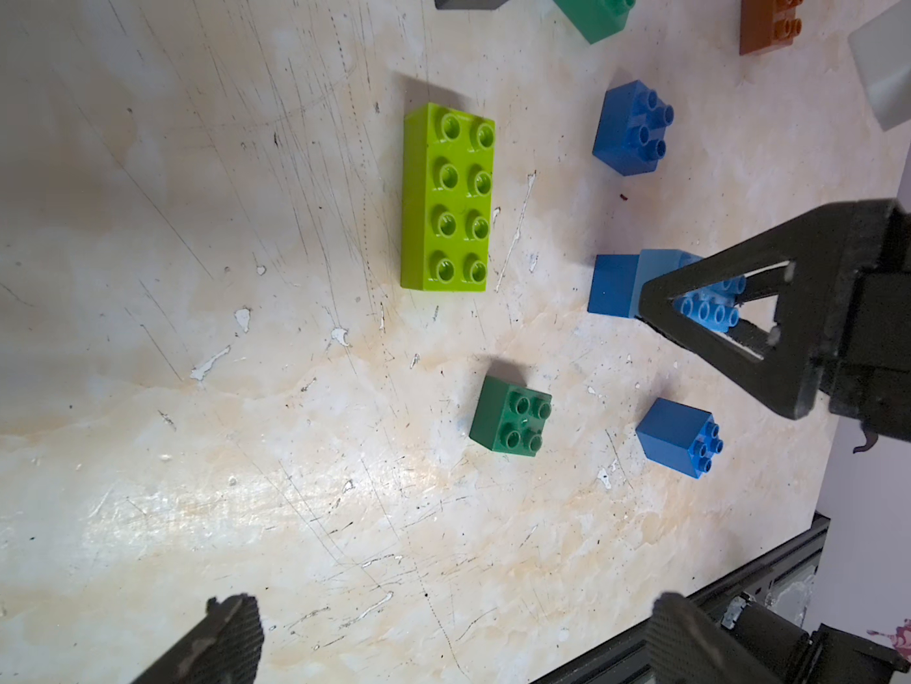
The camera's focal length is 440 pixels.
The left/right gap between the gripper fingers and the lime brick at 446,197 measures 0.001 meters left.
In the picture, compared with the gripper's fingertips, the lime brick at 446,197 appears higher.
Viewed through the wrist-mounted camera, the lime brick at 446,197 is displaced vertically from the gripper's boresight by 0.069 meters up.
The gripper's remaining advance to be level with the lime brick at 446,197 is 0.116 meters.
